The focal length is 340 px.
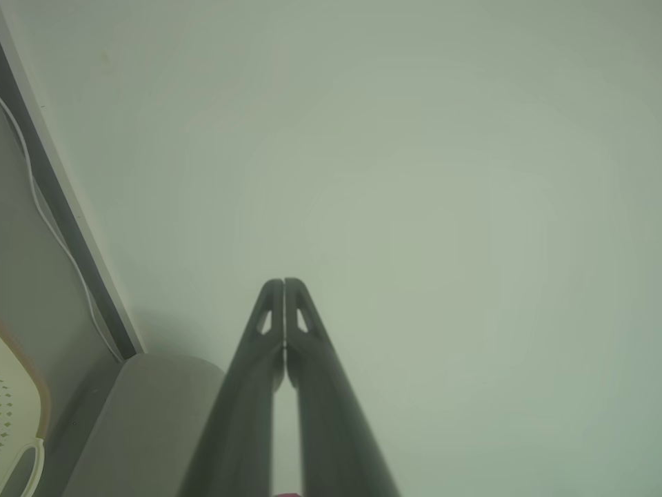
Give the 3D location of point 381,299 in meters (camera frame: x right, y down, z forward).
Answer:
(0.118, 0.120, 0.800)

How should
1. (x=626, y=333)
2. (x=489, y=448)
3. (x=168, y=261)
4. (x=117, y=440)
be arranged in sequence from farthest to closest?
(x=489, y=448) → (x=626, y=333) → (x=168, y=261) → (x=117, y=440)

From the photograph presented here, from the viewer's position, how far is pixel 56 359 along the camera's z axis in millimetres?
611

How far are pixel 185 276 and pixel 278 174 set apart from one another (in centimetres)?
33.2

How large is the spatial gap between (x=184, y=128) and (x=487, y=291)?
0.719 metres

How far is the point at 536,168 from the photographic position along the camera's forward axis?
652 mm

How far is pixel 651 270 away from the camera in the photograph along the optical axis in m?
0.764

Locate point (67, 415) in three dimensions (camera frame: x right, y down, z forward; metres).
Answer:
(-0.554, 0.354, 0.618)

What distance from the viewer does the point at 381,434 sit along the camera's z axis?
1.085m

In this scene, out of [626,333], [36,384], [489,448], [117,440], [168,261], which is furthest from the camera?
[489,448]

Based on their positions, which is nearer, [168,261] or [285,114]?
[285,114]

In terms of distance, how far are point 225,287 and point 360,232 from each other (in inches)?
13.17

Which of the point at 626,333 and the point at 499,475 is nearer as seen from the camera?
the point at 626,333

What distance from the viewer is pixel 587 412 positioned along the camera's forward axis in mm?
1004

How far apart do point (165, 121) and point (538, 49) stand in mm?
618

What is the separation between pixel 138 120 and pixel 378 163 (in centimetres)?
44.1

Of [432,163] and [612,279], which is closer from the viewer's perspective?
[432,163]

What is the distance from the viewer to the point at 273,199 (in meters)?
0.659

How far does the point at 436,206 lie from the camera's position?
2.239 feet

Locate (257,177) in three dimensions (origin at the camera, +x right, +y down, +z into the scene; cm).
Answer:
(-13.9, -13.7, 63.3)

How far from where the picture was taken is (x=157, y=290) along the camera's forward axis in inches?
29.96

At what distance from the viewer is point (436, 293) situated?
79.4 cm

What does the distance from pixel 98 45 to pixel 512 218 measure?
2.639 feet
